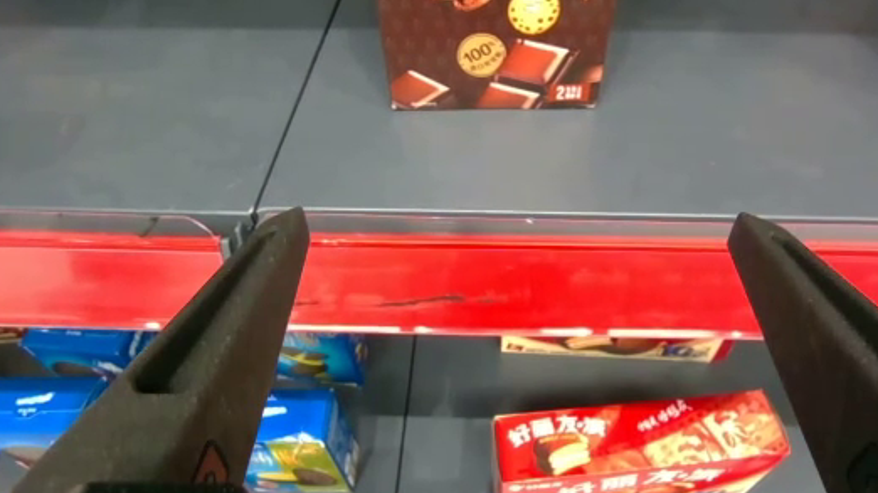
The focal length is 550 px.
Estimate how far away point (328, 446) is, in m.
0.47
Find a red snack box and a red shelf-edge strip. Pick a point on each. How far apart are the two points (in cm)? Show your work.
Red snack box: pixel (638, 446), depth: about 46.8 cm
Red shelf-edge strip: pixel (503, 286), depth: about 21.9 cm
Gap in the image plane: about 19.9 cm
Depth gap = 46.8 - 21.9 = 24.9 cm
Straight-line distance = sqrt(gap in the image plane^2 + depth gap^2) = sqrt(19.9^2 + 24.9^2) = 31.9 cm
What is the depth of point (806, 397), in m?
0.10
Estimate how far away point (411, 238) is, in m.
0.21
